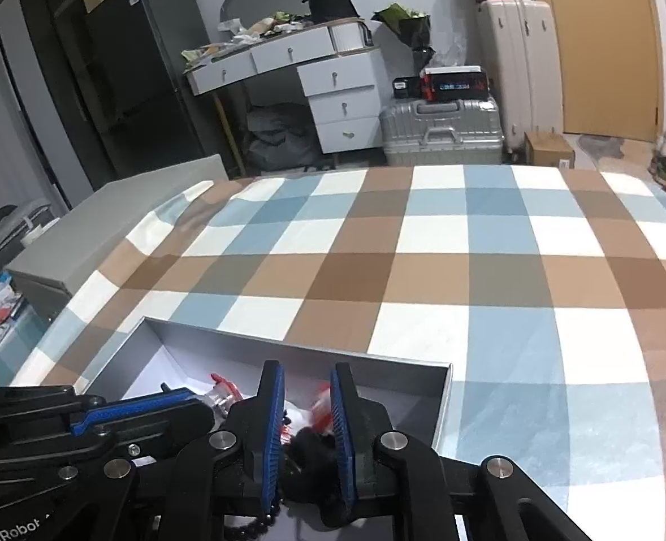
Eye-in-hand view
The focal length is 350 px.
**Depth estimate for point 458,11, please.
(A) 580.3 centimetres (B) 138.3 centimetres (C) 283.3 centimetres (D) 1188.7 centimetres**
(B) 138.3 centimetres

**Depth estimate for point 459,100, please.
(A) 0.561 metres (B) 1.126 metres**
(B) 1.126 metres

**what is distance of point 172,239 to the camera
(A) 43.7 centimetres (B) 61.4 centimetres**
(A) 43.7 centimetres

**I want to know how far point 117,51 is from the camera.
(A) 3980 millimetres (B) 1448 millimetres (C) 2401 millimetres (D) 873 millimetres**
(B) 1448 millimetres

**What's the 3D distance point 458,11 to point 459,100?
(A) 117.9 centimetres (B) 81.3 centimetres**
(B) 81.3 centimetres

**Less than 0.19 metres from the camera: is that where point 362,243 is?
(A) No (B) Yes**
(A) No

